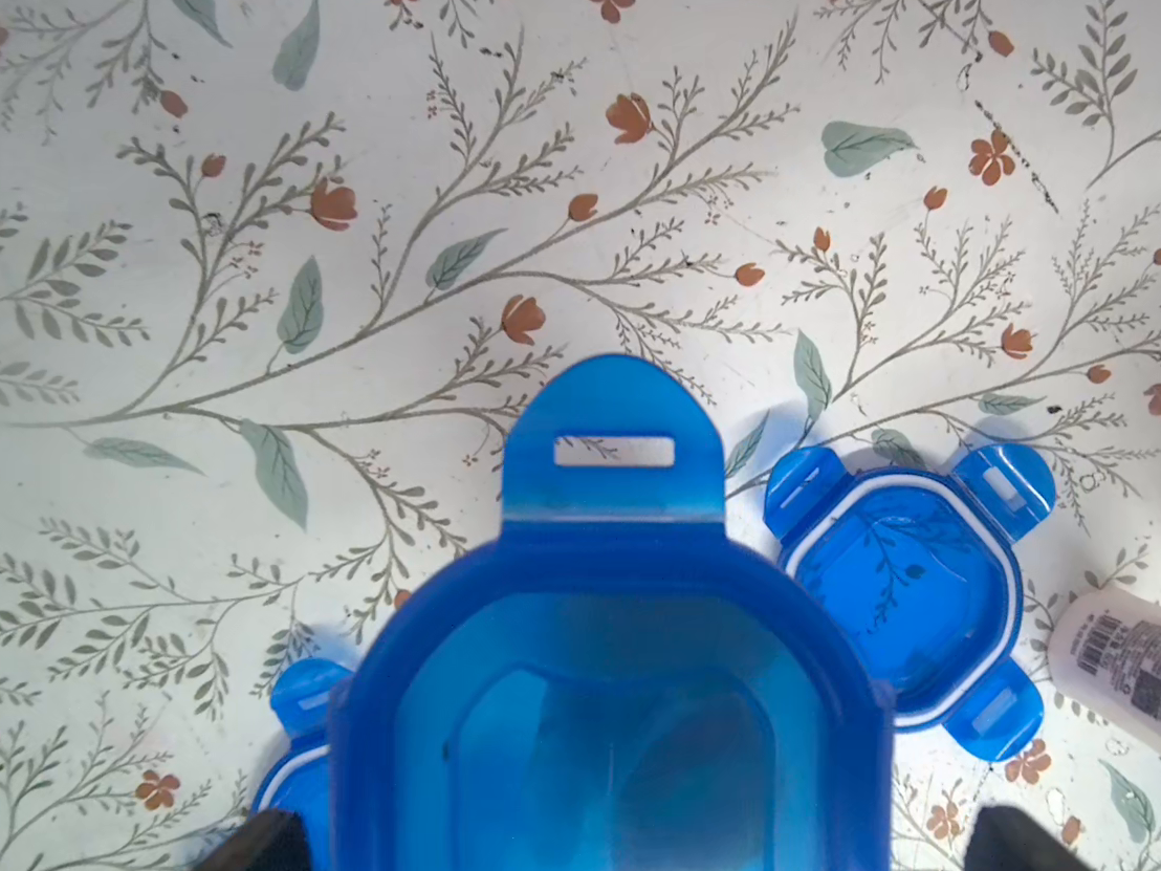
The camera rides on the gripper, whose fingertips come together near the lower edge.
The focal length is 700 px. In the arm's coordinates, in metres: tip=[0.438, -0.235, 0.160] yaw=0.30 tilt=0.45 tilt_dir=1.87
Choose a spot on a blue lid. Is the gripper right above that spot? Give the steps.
Blue lid: pixel (616, 696)
Where the gripper would land: (656, 599)
Gap right in the picture ≈ -0.007 m
Gap up in the picture ≈ 0.016 m (measured parallel to the ground, though from here the point appears below the landing spot)
Picture right, in the arm's axes = (cos(yaw), sin(yaw)) = (cos(0.30), sin(0.30)) = (0.955, 0.296)
Picture up, in the arm's axes = (-sin(yaw), cos(yaw)) = (-0.296, 0.955)
Move = gap right * picture right + gap up * picture up = -0.007 * (0.955, 0.296) + 0.016 * (-0.296, 0.955) = (-0.011, 0.013) m
Target = tip + move = (0.438, -0.235) + (-0.011, 0.013) = (0.427, -0.222) m
Length of the move = sqrt((-0.011)^2 + 0.013^2) = 0.017 m
Lined up (within 0.02 m)? 0.017 < 0.02, so yes
